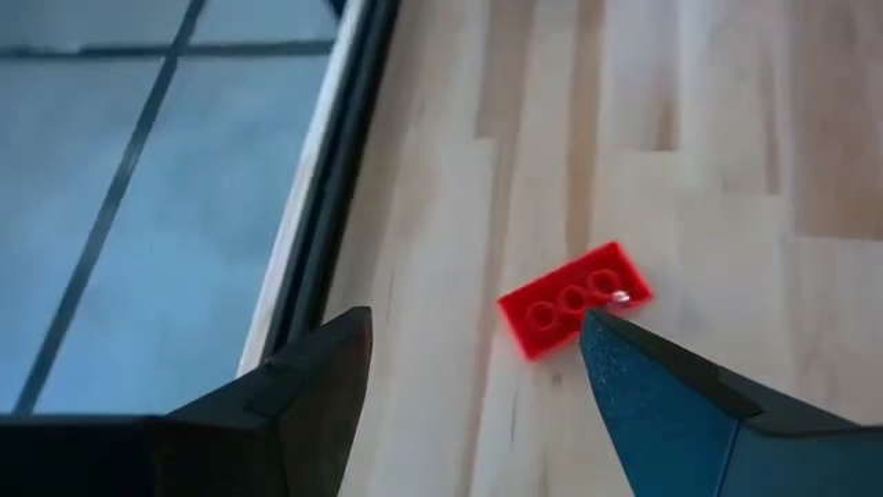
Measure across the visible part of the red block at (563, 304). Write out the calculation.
Physical size ≈ 6.3 cm
Edge pixels: (513, 331), (635, 268)
Apparent size = √((635 - 513)² + (331 - 268)²) = 137 px
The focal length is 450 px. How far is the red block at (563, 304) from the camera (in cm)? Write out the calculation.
Depth = focal length × physical size / apparent size = 450 × 6.3 / 137 = 20.7 cm
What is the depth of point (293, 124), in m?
1.47
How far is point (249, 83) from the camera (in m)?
1.58
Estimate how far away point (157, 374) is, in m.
1.27
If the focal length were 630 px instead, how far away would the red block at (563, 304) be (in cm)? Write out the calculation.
Depth = focal length × physical size / apparent size = 630 × 6.3 / 137 = 29.0 cm
